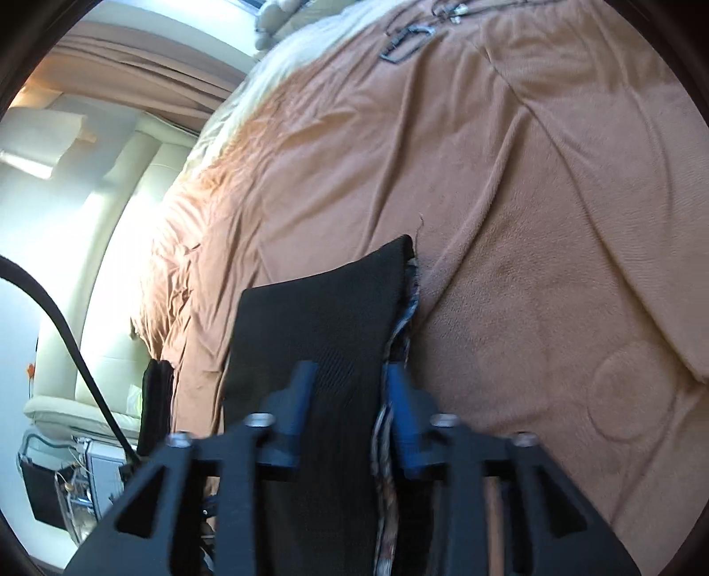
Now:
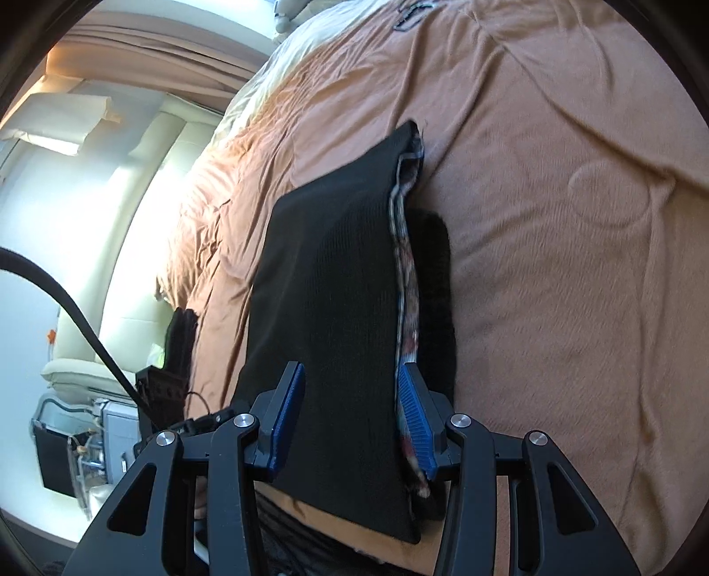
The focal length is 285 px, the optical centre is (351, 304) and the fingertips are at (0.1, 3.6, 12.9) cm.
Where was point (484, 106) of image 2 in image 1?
[504, 213]
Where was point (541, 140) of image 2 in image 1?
[575, 297]
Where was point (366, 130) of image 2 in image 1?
[344, 205]
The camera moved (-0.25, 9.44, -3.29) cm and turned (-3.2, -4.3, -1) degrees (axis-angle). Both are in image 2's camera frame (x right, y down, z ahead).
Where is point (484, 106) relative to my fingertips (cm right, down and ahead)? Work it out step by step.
In image 1: (504, 213)
Lens distortion: too large to triangulate
Depth by eye ≈ 15.3 cm
Right of the camera ≈ 9.8 cm
Down from the camera ≈ -14.6 cm
From the fingertips = (right, down, depth) - fingertips = (9.8, -14.6, 15.3) - (0.1, 3.6, 12.9) = (9.7, -18.2, 2.4) cm
Between the fingers? no
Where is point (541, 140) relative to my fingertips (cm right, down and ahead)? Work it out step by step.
In image 1: (575, 297)
Lens distortion: too large to triangulate
Depth by eye ≈ 11.7 cm
Right of the camera ≈ 11.1 cm
Down from the camera ≈ -9.6 cm
From the fingertips = (right, down, depth) - fingertips = (11.1, -9.6, 11.7) - (0.1, 3.6, 12.9) = (11.0, -13.2, -1.2) cm
Between the fingers? no
